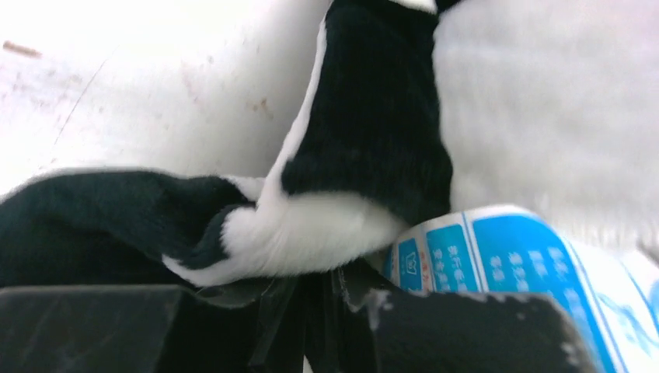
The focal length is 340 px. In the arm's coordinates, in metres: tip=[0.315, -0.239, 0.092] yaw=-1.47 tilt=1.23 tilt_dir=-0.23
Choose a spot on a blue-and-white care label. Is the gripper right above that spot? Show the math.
Blue-and-white care label: pixel (488, 249)
Where the gripper would land: (316, 228)
Error right in the image ≈ -0.003 m
Error up in the image ≈ -0.011 m
Image right, in the arm's axes = (cos(yaw), sin(yaw)) = (cos(-1.47), sin(-1.47)) = (0.101, -0.995)
Image up, in the arm's axes = (-sin(yaw), cos(yaw)) = (0.995, 0.101)
Move = error right × image right + error up × image up = -0.003 × (0.101, -0.995) + (-0.011) × (0.995, 0.101) = (-0.011, 0.002) m
New position = tip + move = (0.315, -0.239) + (-0.011, 0.002) = (0.304, -0.237) m
Length of the move = √((-0.011)² + 0.002²) = 0.011 m
Lined up (within 0.02 m)? 0.011 < 0.02, so yes
